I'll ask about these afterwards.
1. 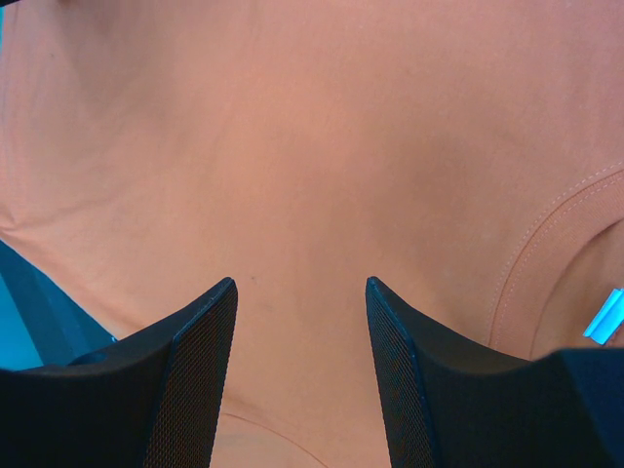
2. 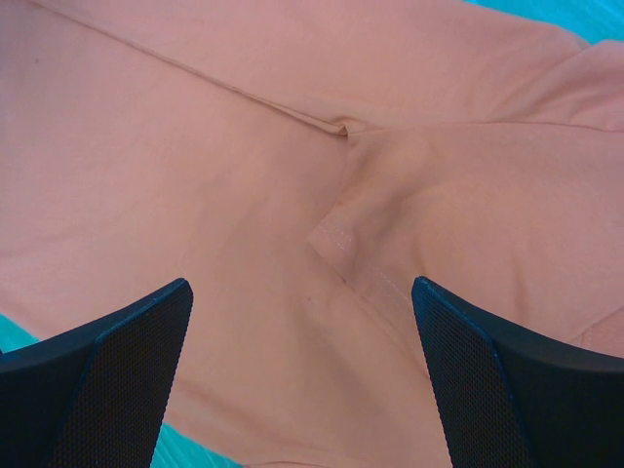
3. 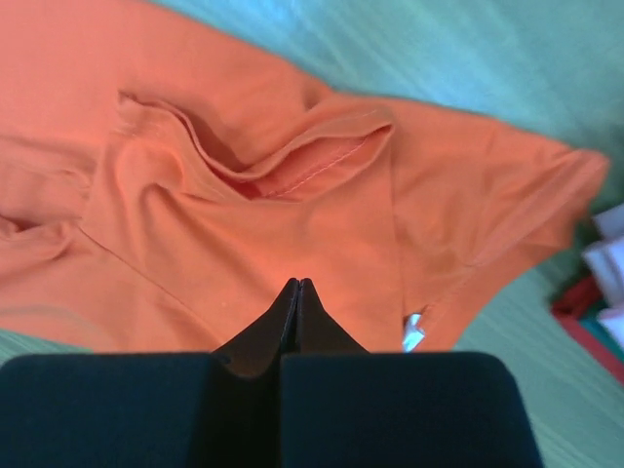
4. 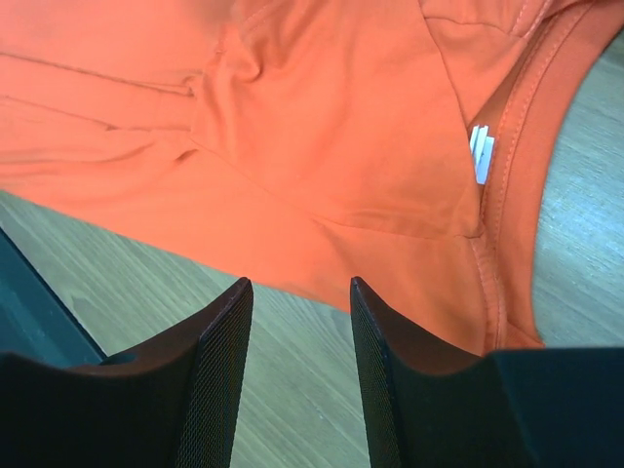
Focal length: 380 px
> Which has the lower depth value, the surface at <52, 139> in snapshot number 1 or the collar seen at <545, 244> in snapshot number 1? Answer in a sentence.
It's the collar seen at <545, 244> in snapshot number 1.
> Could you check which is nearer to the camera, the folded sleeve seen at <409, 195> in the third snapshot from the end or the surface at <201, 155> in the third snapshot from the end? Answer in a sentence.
It's the folded sleeve seen at <409, 195> in the third snapshot from the end.
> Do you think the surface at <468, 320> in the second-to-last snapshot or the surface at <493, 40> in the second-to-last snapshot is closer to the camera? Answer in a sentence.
The nearer one is the surface at <493, 40> in the second-to-last snapshot.
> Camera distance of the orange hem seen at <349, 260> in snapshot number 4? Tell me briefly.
Roughly 24 cm.
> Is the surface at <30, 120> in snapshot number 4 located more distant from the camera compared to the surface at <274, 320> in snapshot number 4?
Yes
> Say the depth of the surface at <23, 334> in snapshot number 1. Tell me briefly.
43 cm from the camera.
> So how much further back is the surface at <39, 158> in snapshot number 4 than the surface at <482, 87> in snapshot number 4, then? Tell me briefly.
Roughly 19 cm.
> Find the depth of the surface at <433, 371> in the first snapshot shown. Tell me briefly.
Estimated at 7 cm.
